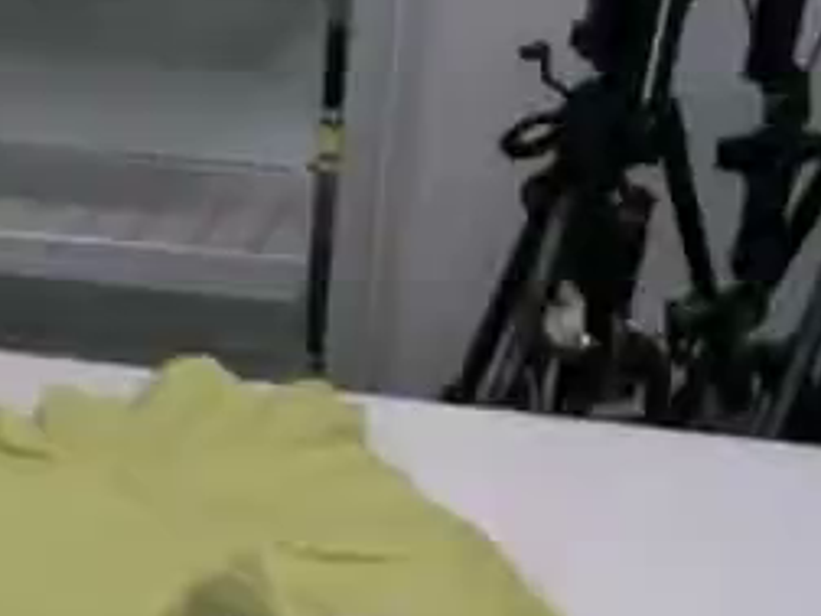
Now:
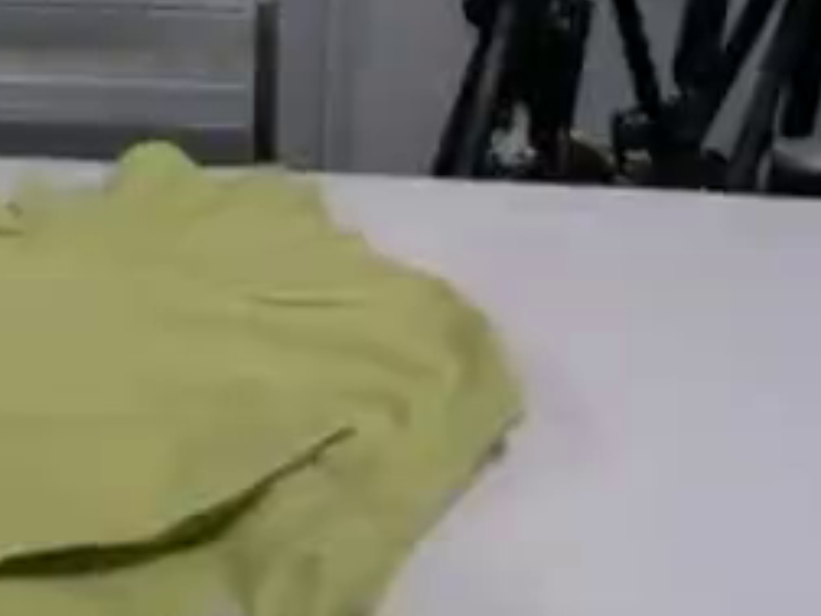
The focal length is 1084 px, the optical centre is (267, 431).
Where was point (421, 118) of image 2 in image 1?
[468, 278]
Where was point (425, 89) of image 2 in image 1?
[471, 252]
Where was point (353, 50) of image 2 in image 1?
[401, 210]
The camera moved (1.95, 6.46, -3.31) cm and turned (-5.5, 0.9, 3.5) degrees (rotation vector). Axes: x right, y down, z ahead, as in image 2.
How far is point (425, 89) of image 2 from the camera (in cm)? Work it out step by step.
In image 1: (471, 252)
Lens distortion: small
With the camera's turn undone = (471, 252) rotated by (5.5, -0.9, -3.5) degrees = (443, 132)
Shift in y = 132 - 89 = 43 px
Pixels from centre = 132 - 431 = -299 px
Depth = (focal length * move down - pixels from centre * move ahead) / shift = (1084 * 6.46 - (-299) * (-3.31)) / 43 = (7002.64 - 989.69) / 43 = 6012.95 / 43 = 139.8 cm
